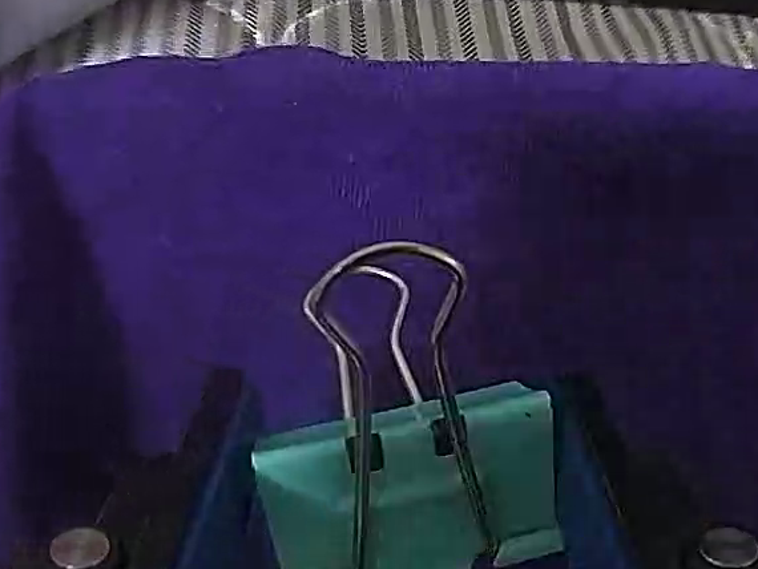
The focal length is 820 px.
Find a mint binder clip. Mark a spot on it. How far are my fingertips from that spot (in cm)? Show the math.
Where the fingertips would meet: pixel (400, 396), depth ≈ 13.1 cm
Mint binder clip: pixel (395, 500), depth ≈ 10.4 cm
Forward = object depth − fingertip depth = 10.4 − 13.1 = -2.7 cm
Right of the fingertips ≈ -0.1 cm
Down from the fingertips ≈ 0.8 cm
Total distance = √(forward² + right² + down²) = √((-2.7)² + (-0.1)² + 0.8²) = 2.8 cm
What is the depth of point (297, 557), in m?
0.104
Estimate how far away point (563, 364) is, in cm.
16.8
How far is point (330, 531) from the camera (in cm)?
10.4
